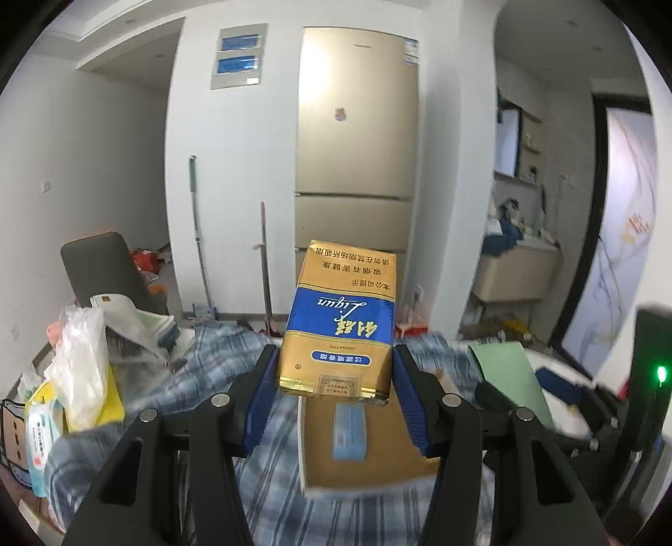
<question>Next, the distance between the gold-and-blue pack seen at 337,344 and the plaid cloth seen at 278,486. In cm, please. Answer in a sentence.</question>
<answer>The direct distance between the gold-and-blue pack seen at 337,344 and the plaid cloth seen at 278,486 works out to 26.0 cm.</answer>
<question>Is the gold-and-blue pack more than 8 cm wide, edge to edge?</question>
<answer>no</answer>
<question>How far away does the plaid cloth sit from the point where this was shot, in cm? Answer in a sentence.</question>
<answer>The plaid cloth appears at a camera distance of 23.5 cm.</answer>
